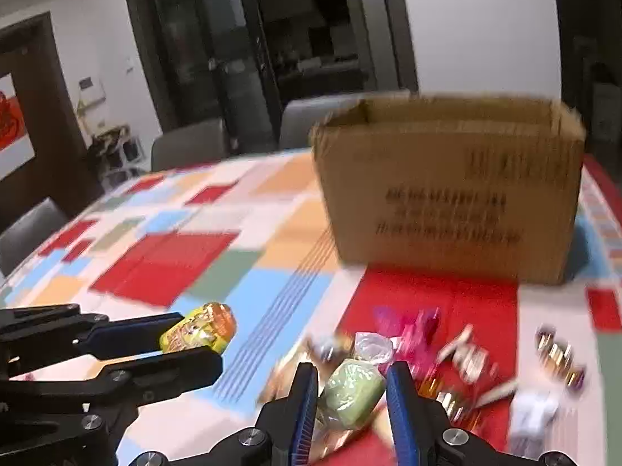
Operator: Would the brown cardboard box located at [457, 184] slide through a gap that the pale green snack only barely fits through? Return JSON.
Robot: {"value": "no"}
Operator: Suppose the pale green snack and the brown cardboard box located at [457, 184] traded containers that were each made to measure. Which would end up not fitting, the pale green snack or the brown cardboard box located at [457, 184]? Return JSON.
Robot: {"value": "the brown cardboard box"}
